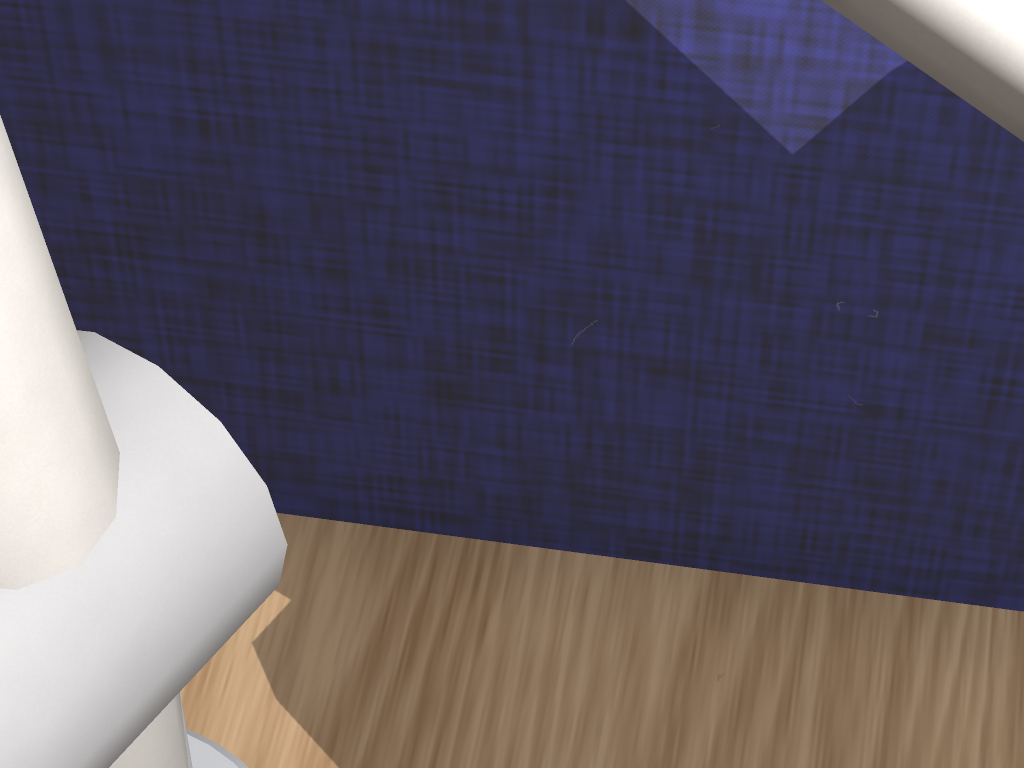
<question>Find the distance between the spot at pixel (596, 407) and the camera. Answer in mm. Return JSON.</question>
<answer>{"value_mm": 939}</answer>
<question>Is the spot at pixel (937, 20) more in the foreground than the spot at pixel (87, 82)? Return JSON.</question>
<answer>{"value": true}</answer>
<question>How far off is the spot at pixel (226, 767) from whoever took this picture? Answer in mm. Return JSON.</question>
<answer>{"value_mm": 897}</answer>
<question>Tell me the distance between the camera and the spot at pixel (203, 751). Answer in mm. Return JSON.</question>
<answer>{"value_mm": 901}</answer>
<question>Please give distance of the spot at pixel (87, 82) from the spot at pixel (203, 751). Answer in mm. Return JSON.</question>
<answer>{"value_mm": 227}</answer>
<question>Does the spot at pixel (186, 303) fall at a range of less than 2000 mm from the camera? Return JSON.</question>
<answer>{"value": true}</answer>
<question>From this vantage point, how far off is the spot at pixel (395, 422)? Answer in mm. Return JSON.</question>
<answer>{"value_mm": 964}</answer>
